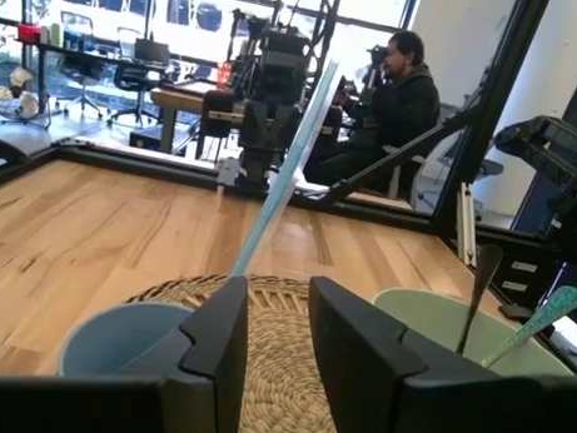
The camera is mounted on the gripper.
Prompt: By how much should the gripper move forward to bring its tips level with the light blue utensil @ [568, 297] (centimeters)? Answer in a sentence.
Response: Projected onto the approach axis, the distance from the fingertips to the light blue utensil @ [568, 297] comes to 20.1 cm.

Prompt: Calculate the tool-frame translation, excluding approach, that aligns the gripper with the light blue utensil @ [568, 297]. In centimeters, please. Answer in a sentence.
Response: To center the light blue utensil @ [568, 297] on the tool axis, the gripper moves 26.2 cm to the right and 11.5 cm down.

